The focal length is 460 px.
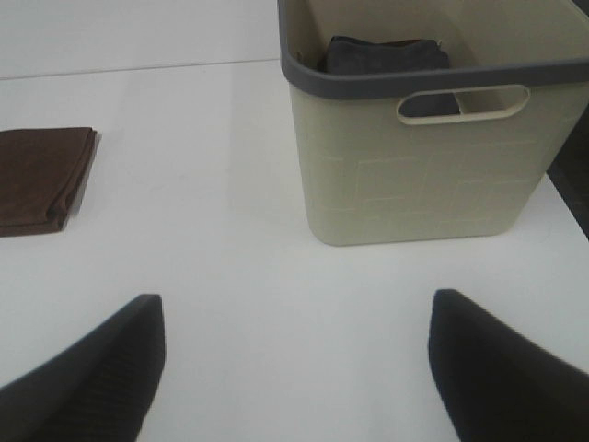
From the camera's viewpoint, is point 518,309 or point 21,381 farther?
point 518,309

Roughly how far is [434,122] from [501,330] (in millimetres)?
256

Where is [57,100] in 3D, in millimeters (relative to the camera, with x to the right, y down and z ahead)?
(-337, -148, 660)

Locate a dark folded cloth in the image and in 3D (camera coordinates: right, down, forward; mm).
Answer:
(386, 54), at (123, -200, 616)

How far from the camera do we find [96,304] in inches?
17.34

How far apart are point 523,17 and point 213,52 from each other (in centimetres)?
45.5

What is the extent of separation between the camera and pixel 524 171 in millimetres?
382

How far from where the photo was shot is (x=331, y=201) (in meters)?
0.40

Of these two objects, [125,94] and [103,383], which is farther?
[125,94]

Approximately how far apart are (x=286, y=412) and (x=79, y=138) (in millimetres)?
415

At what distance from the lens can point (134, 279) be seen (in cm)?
45.7

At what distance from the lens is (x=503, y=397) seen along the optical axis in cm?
8.5

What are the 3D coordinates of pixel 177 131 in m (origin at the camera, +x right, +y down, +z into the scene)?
(-0.154, -0.097, 0.606)

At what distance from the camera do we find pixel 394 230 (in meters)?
0.45

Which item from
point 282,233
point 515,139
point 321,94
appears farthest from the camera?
point 282,233

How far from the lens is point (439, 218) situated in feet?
1.42

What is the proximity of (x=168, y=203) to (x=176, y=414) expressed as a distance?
23.2 cm

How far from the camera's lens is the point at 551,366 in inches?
3.22
